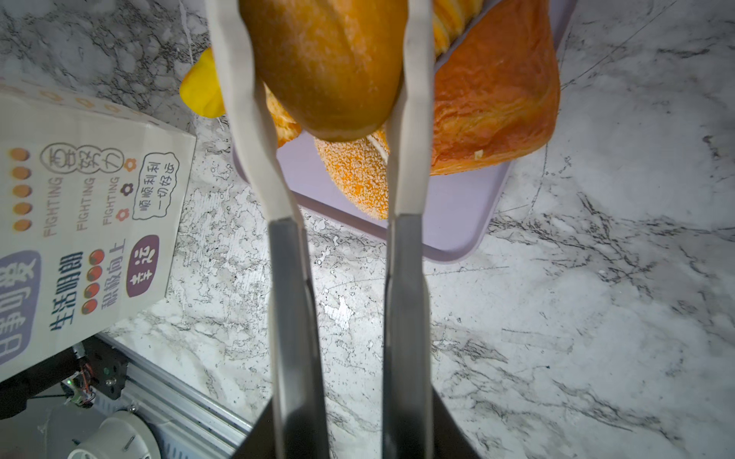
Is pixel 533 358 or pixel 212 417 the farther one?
pixel 212 417

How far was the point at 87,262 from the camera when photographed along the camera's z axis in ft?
0.774

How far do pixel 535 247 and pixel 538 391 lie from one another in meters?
0.129

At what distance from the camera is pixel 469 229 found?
0.238m

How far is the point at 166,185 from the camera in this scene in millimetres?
290

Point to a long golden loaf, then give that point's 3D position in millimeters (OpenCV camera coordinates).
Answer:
[325,67], at (-8, -40, 71)

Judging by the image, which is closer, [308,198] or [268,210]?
[268,210]

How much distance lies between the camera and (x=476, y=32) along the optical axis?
186 mm

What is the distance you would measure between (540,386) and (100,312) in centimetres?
44.0

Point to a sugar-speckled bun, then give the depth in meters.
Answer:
[354, 179], 0.208 meters

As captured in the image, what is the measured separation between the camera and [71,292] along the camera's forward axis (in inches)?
9.09

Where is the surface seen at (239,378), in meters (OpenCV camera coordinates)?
(-0.151, 0.191, 0.332)

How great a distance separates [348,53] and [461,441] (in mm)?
96

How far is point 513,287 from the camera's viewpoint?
236 mm

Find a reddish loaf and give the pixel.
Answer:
(493,95)

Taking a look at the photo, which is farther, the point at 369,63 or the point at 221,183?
the point at 221,183

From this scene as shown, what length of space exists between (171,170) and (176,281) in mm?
143

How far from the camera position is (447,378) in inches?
10.29

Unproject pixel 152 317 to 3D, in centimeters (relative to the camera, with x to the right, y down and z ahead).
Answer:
(-28.7, 12.7, 36.1)

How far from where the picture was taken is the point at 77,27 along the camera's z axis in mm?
337
